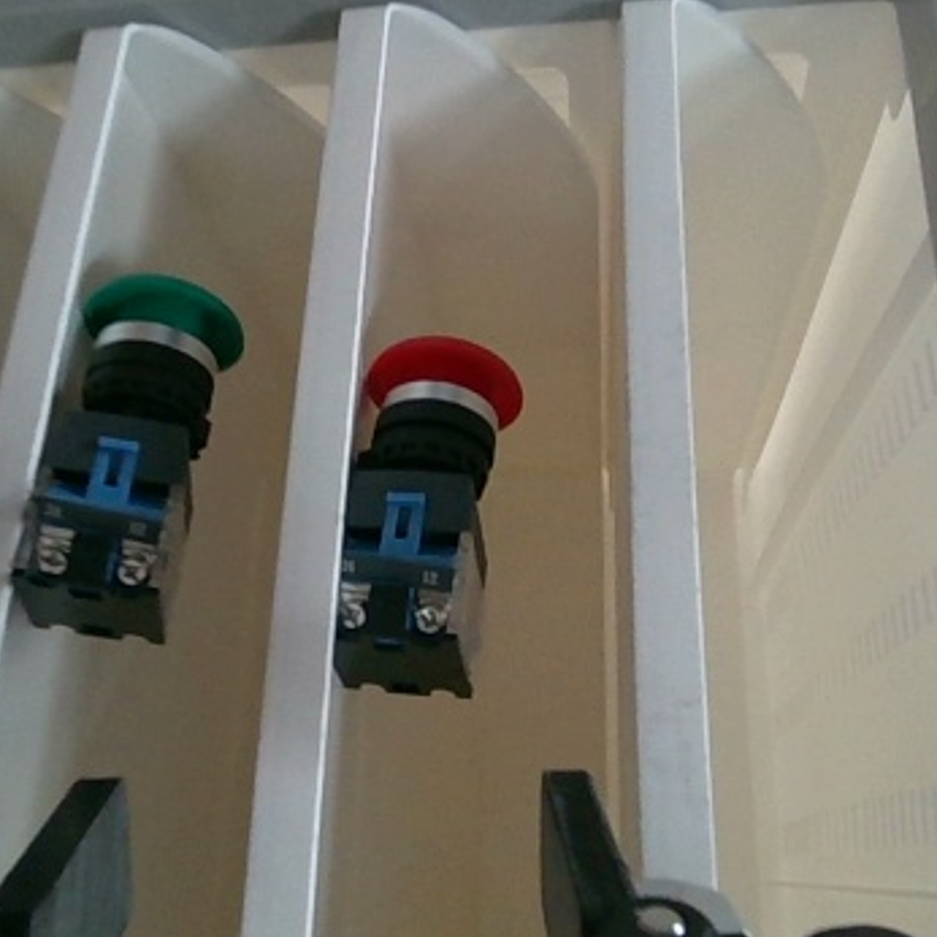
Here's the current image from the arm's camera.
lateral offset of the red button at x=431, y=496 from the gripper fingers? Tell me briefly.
Probably 1.6 centimetres right.
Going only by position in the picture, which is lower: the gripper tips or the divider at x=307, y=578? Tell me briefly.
In the picture, the gripper tips appear lower than the divider at x=307, y=578.
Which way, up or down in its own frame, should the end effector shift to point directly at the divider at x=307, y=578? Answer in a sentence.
Shift up.
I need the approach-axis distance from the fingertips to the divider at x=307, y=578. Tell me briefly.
About 3.3 centimetres.
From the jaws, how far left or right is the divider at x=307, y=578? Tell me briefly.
Just about 0.8 centimetres left.
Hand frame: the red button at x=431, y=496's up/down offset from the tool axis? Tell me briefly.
A correction of 4.3 centimetres up.
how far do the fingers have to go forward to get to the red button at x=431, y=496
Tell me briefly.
About 5.3 centimetres along the axis.
